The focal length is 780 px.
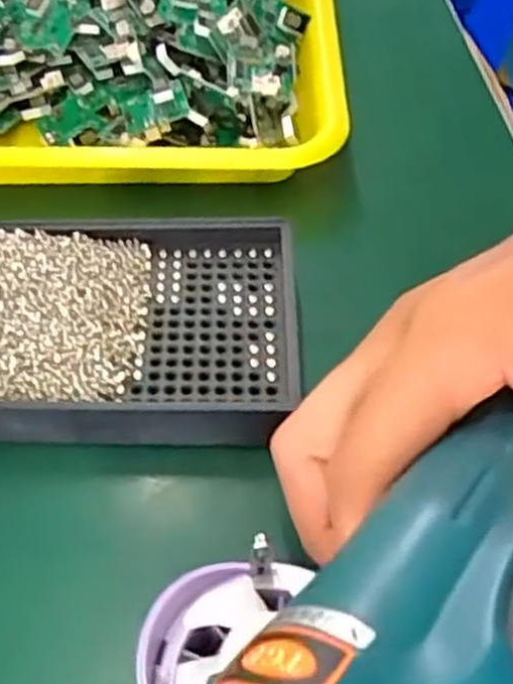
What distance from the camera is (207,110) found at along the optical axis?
0.357 m

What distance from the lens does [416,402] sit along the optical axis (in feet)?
0.618

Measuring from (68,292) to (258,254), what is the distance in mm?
77

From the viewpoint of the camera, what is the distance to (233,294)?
0.986 ft

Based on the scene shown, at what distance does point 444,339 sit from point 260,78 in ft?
0.662

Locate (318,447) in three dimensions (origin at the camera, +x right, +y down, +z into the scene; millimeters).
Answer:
(16, 30, 218)

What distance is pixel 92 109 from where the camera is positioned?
36.4 centimetres

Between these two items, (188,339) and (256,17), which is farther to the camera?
(256,17)

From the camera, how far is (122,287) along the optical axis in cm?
29.6

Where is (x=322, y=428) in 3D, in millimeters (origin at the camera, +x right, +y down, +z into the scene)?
(17, 24, 219)

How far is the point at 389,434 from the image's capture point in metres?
0.189

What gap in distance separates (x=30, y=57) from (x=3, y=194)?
0.243 feet

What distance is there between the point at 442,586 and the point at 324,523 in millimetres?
70

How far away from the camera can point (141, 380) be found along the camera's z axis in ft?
0.901

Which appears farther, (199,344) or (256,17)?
(256,17)

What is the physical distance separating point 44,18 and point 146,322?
17.9 cm

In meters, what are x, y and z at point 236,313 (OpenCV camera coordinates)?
(-0.009, -0.010, 0.294)

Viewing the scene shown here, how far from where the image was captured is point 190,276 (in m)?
0.305

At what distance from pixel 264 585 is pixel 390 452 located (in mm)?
55

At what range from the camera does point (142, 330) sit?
287 millimetres
